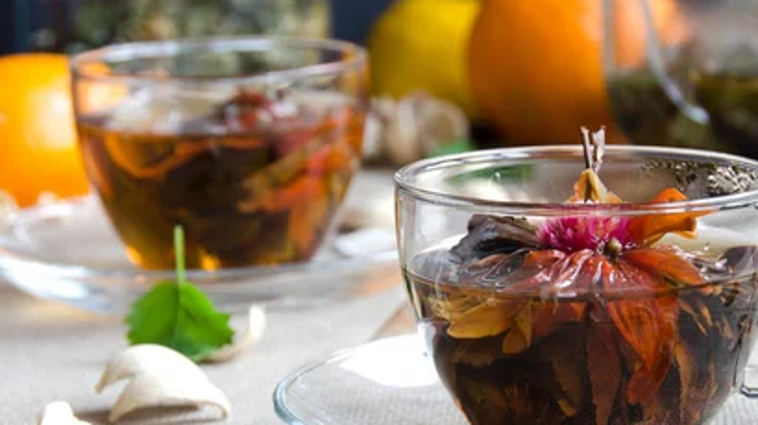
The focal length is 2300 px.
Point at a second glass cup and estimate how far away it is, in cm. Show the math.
Location: (220, 145)
Opposite edges: (80, 145), (361, 141)
Size in pixels = √((361 - 80)² + (145 - 141)²) = 281 px
True size ≈ 7.9 cm
Distance from the camera = focal length × true size / size in pixels = 2300 × 7.9 / 281 = 64.7 cm
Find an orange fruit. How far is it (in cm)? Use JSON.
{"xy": [557, 47], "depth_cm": 80.9}
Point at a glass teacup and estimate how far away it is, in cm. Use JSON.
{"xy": [614, 294], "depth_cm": 46.7}
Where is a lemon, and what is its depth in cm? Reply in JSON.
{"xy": [426, 45], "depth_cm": 91.4}
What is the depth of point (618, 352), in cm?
47.2
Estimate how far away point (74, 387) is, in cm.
57.5
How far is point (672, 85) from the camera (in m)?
0.731
